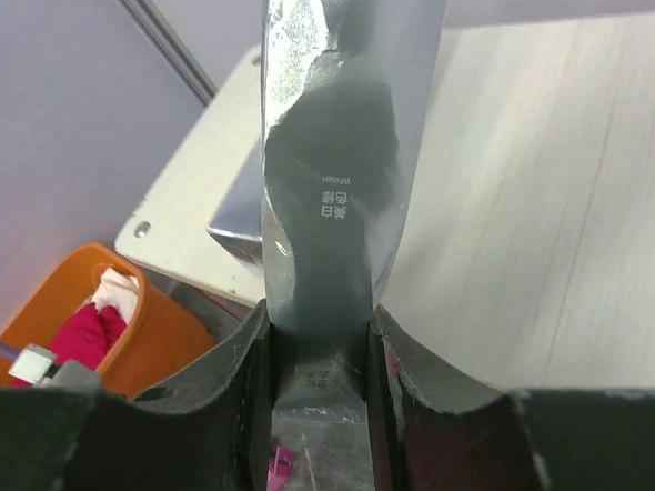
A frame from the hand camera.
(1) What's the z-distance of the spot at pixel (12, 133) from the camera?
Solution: 574 millimetres from the camera.
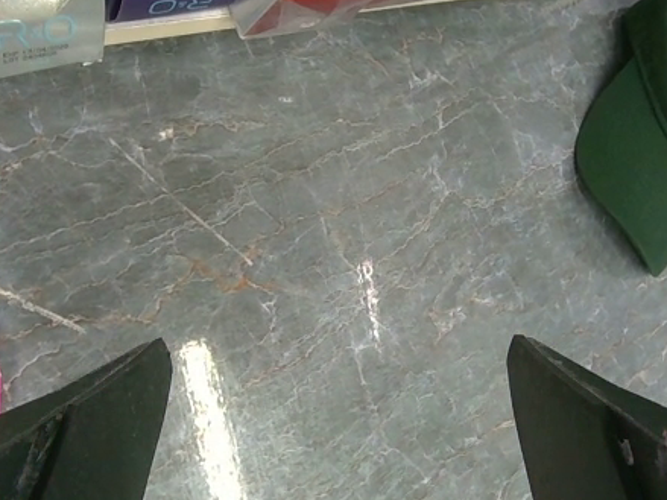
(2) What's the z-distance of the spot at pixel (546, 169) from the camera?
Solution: 437 millimetres from the camera.
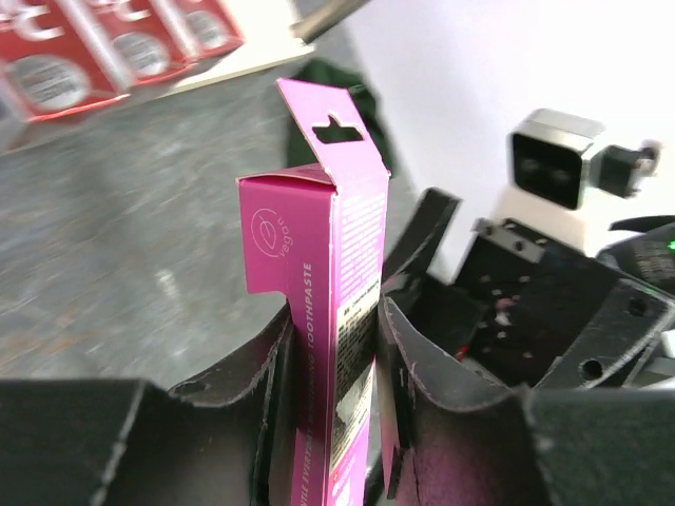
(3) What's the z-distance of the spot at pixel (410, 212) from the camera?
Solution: 749 millimetres from the camera.
